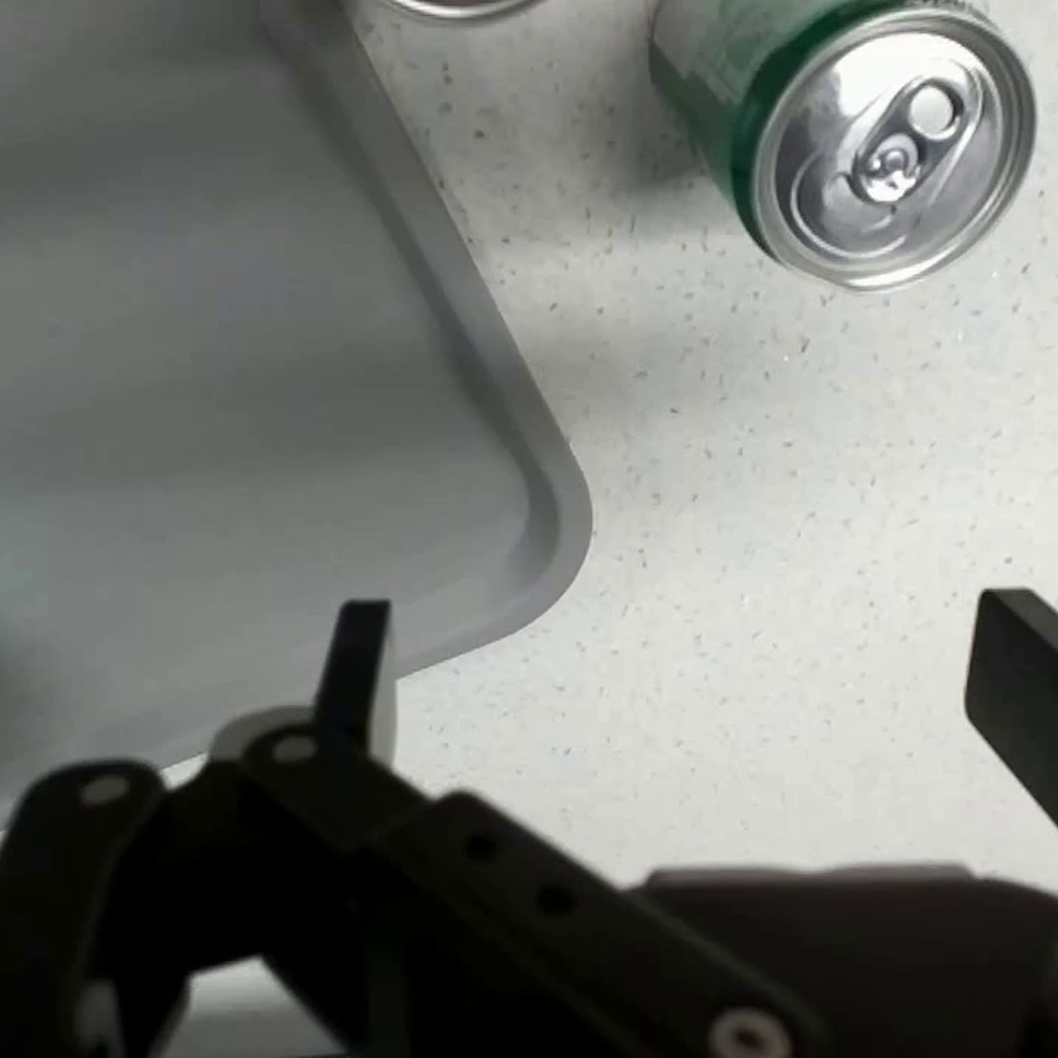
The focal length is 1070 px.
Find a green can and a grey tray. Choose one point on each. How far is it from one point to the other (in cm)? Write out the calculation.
Green can: pixel (854, 100), depth ≈ 19.8 cm
Grey tray: pixel (24, 259), depth ≈ 31.2 cm
Offset in the image plane ≈ 20.2 cm
Depth offset = 31.2 - 19.8 = 11.4 cm
Distance = √(offset in the image plane² + depth offset²) = √(20.2² + 11.4²) = 23.2 cm
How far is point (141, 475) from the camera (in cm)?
35.9
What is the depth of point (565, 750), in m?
0.460
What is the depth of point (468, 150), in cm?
30.2
